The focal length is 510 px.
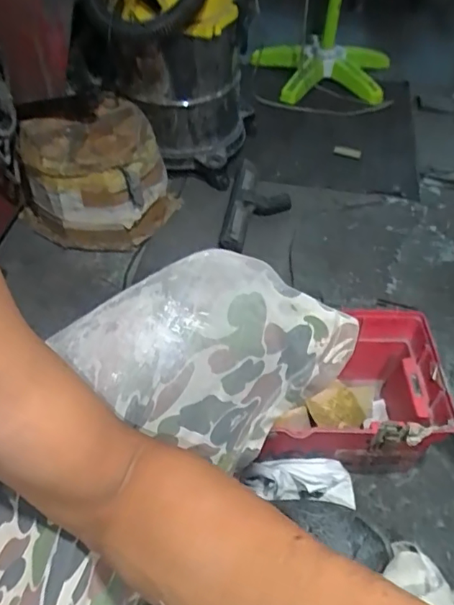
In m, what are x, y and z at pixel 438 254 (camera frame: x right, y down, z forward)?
(0.469, -0.107, 1.130)

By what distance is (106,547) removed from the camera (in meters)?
0.31

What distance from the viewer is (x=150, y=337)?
1.112 ft

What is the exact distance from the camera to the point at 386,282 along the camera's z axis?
3.516 feet

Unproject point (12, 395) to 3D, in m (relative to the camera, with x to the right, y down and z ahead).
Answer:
(-0.107, 0.046, 0.255)

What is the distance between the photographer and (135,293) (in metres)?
0.37

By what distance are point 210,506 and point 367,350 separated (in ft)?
2.02

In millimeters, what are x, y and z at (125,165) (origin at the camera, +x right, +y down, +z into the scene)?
(-200, -269, 1011)

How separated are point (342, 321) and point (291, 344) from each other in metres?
0.05

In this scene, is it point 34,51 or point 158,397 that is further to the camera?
point 34,51

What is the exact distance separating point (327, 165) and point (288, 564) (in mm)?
1270

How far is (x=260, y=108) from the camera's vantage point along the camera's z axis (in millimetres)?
1571

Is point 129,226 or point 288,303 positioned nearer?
point 288,303

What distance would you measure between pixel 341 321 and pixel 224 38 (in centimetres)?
96.1

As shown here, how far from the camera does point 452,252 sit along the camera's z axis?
44.30 inches

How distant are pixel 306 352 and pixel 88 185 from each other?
30.37 inches

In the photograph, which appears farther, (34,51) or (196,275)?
(34,51)

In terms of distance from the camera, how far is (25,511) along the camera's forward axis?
335mm

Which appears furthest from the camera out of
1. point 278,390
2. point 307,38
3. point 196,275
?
point 307,38

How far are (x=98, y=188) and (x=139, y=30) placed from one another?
0.32m

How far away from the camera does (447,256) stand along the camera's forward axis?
3.681 ft

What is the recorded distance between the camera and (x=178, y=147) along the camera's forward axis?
1.26 meters

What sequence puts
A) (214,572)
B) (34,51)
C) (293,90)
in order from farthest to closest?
(293,90)
(34,51)
(214,572)
